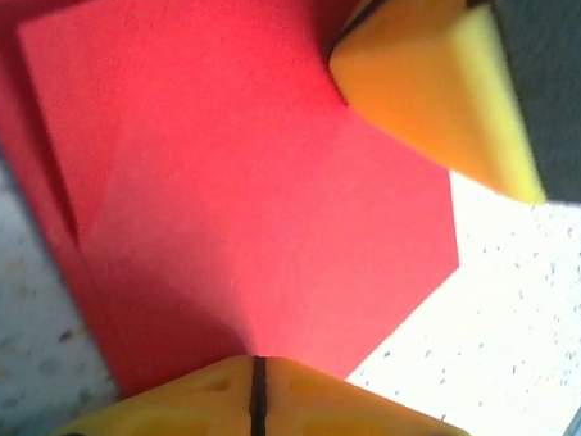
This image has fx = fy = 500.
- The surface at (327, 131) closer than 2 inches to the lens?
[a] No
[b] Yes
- [a] No
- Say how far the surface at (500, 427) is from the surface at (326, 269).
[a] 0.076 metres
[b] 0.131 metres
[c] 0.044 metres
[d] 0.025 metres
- [b] 0.131 metres
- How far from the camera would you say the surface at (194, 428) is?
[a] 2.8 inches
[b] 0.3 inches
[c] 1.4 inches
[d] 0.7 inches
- [a] 2.8 inches
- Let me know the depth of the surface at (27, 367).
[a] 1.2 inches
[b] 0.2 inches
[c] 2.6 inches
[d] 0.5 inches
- [c] 2.6 inches
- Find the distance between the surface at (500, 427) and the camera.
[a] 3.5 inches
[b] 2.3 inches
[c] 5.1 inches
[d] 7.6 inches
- [d] 7.6 inches
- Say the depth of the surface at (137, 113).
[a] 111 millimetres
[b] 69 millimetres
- [b] 69 millimetres
